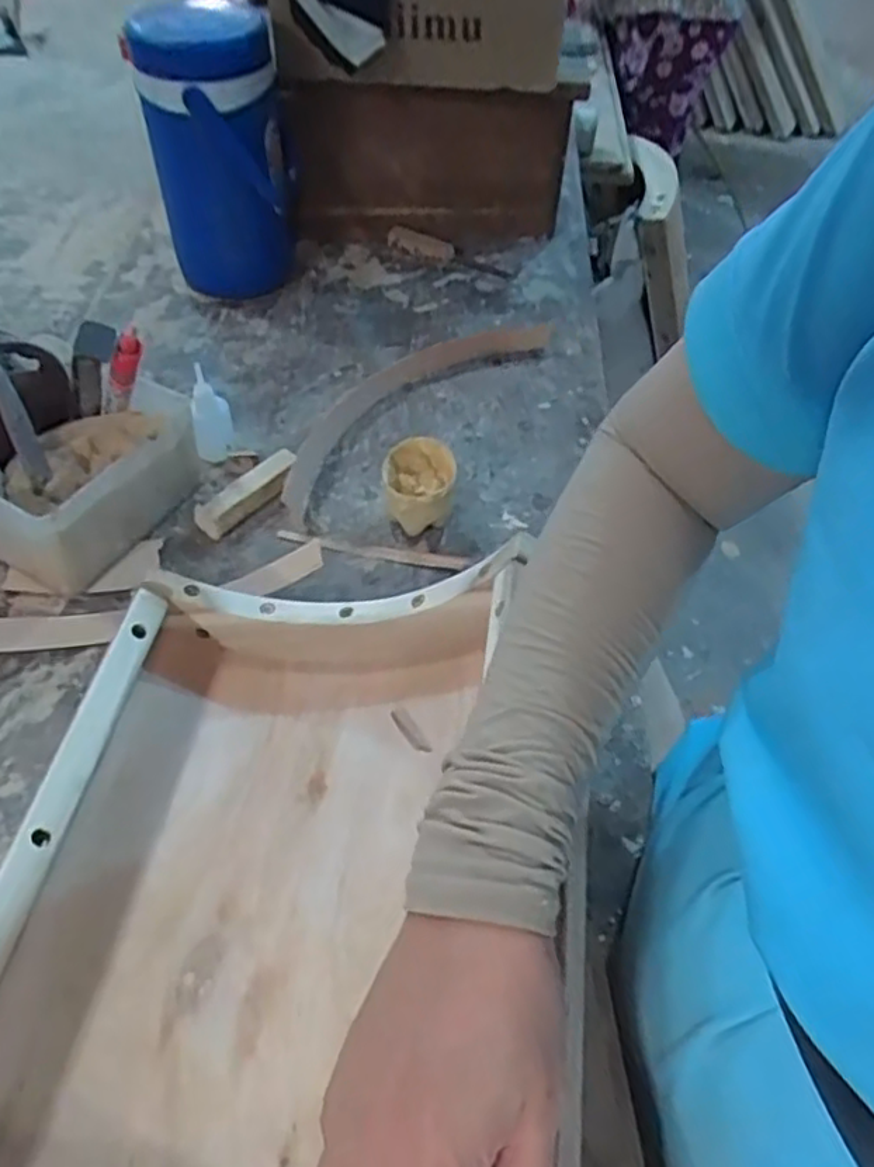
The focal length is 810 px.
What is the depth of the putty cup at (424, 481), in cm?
63.6
